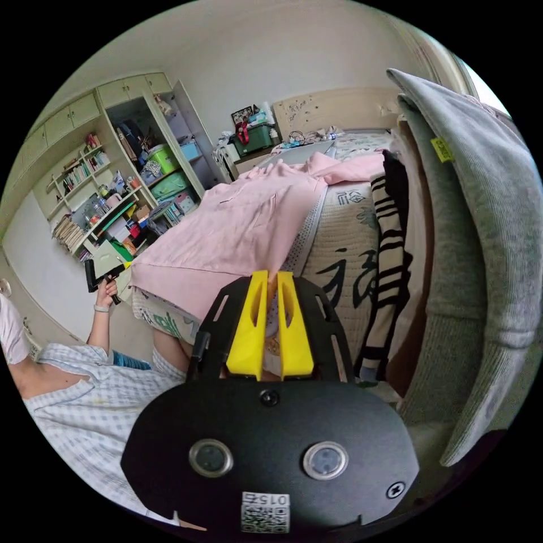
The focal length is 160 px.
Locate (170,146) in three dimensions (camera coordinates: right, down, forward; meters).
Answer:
(-1.550, -1.962, 1.670)

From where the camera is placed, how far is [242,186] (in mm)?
672

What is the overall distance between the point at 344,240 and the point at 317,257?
52mm

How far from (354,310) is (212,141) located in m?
3.18

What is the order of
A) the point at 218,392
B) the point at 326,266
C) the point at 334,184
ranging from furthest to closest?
the point at 334,184 → the point at 326,266 → the point at 218,392

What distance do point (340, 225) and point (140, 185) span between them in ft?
8.66

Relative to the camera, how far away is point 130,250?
1.85 m

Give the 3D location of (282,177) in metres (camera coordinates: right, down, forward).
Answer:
(0.044, -0.389, 0.571)

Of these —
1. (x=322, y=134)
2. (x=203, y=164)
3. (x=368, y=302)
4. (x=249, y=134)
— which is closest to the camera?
(x=368, y=302)

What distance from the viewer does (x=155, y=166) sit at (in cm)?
171.8

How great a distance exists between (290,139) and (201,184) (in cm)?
173.5

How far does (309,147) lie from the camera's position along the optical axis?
1157mm

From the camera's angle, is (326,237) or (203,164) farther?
(203,164)

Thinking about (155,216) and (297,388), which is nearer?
(297,388)

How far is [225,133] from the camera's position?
1.70 m

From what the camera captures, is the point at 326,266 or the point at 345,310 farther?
the point at 326,266

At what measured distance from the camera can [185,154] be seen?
2105 mm

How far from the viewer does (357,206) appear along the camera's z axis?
27.1cm

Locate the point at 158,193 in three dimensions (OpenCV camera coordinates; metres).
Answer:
(-1.755, -1.255, 1.910)

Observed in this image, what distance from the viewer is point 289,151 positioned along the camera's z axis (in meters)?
1.28

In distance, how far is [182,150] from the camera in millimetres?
2020

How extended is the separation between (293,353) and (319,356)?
1.1cm

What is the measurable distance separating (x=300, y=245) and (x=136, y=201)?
2652 mm
